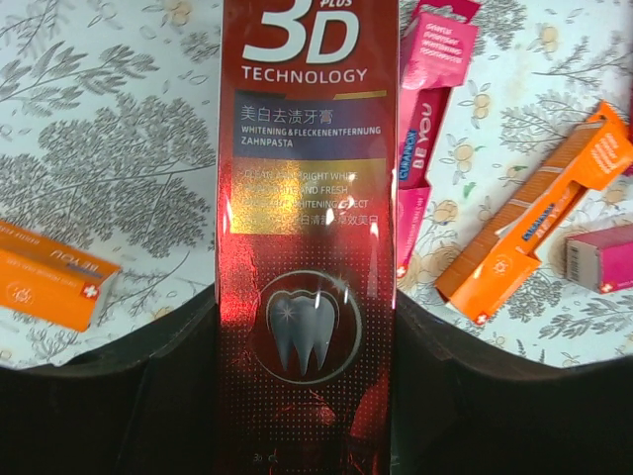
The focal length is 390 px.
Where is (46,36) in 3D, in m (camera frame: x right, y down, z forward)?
(-0.155, -0.121, 0.227)

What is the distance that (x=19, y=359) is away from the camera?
27.8 cm

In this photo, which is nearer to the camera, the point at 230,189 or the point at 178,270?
the point at 230,189

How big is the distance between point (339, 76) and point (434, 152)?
179 mm

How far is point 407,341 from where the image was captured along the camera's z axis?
9.6 centimetres

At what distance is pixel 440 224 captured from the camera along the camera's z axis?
288 mm

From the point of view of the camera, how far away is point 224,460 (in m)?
0.107

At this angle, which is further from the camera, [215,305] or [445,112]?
[445,112]

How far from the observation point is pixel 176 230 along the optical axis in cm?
26.6

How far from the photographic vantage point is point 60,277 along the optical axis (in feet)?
0.759

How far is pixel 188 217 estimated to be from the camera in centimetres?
26.5

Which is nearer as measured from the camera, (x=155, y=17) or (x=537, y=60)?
(x=155, y=17)

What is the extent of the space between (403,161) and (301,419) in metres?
0.177

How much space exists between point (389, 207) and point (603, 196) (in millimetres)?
278

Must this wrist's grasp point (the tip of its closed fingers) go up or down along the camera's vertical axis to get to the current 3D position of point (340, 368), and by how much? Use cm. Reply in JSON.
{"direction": "down", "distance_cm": 1.7}

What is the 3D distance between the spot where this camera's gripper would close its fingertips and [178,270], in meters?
0.154

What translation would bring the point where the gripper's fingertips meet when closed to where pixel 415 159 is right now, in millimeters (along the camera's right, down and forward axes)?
(69, -69, 96)

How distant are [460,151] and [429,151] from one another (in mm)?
39

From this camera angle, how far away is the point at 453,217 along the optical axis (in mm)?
288

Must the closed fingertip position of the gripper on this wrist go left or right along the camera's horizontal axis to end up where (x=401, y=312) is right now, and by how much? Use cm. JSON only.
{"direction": "right", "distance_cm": 2.7}

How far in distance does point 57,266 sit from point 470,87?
0.292 m

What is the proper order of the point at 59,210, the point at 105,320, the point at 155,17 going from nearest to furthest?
the point at 155,17 → the point at 59,210 → the point at 105,320

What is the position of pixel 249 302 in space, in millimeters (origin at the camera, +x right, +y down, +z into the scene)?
(-17, 17, 110)

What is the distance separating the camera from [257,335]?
10.9cm

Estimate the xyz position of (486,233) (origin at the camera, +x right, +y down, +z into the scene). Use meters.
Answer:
(0.129, -0.006, 0.281)

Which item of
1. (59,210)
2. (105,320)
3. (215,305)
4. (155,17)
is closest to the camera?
(215,305)

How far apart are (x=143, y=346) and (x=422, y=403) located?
6.1cm
